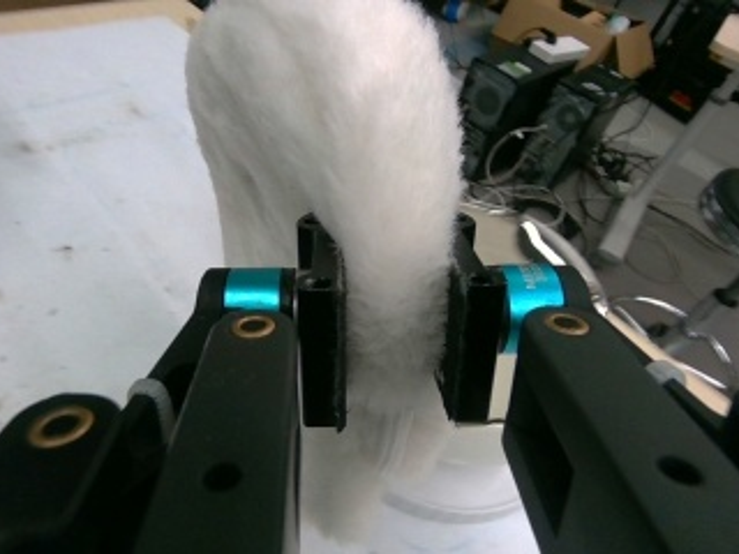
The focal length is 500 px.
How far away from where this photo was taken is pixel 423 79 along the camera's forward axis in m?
0.098

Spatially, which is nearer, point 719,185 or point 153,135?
point 153,135

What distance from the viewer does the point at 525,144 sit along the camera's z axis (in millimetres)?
1708

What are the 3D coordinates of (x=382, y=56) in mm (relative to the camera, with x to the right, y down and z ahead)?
(2, -43, 97)

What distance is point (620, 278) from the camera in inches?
58.81

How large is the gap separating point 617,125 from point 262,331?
249.2 cm

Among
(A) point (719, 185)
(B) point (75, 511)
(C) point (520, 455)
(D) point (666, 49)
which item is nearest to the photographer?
(B) point (75, 511)

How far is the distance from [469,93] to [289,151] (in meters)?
1.583

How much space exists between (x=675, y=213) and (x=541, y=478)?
205.7 centimetres

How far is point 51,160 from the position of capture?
1.230 feet

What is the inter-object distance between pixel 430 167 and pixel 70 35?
1.865 feet

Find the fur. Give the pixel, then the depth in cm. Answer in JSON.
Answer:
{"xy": [338, 148], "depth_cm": 9.7}

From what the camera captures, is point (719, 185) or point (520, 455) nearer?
point (520, 455)

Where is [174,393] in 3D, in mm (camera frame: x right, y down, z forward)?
(-28, 17, 71)

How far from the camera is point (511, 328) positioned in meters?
0.089

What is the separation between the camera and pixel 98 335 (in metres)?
0.286

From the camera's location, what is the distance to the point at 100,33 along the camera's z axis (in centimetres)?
52.0

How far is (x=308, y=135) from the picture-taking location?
0.338 feet
